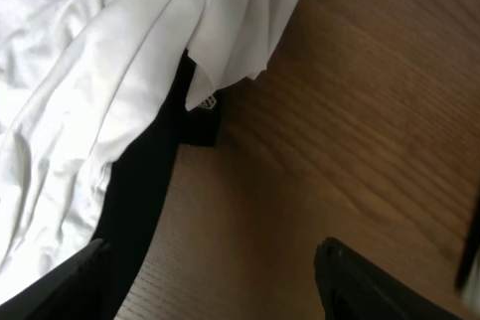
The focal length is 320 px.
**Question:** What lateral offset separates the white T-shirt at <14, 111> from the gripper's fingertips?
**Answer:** 12.8 cm left

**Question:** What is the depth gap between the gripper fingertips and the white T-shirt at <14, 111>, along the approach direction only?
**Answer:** 12.0 cm

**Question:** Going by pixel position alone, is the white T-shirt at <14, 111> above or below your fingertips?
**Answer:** above

